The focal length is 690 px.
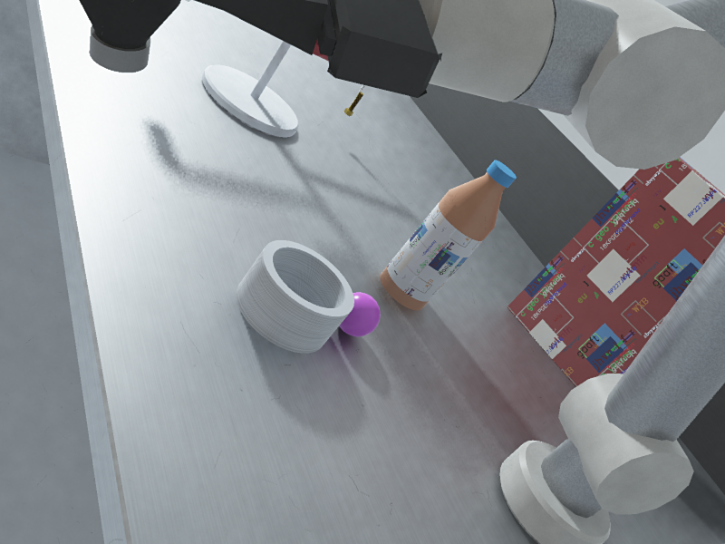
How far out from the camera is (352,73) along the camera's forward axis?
31.9 cm

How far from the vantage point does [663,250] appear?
840 mm

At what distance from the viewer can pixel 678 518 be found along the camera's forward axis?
0.800 m

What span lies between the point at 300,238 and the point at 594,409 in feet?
1.159

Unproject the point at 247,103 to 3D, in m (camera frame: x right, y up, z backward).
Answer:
(-0.154, 0.226, -0.921)

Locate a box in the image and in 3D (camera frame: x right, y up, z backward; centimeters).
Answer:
(623,271), at (33.1, 0.1, -87.0)

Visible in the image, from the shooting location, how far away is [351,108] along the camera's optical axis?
1.049m

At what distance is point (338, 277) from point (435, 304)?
9.13 inches

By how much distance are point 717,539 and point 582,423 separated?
1.224ft

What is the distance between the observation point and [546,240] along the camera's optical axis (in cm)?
123.0

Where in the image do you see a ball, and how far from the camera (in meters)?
(362, 316), 0.645 meters

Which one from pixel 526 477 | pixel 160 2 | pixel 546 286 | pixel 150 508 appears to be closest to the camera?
pixel 160 2

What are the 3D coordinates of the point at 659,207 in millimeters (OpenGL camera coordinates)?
(365, 80, -845)

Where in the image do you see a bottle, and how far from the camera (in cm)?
(446, 238), 74.2 cm

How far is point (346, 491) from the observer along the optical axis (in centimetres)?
50.8

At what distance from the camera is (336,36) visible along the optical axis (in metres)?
0.312

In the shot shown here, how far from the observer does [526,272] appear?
3.733ft

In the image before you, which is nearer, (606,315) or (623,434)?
(623,434)

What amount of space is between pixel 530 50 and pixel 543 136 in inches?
37.99

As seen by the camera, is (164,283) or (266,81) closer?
(164,283)
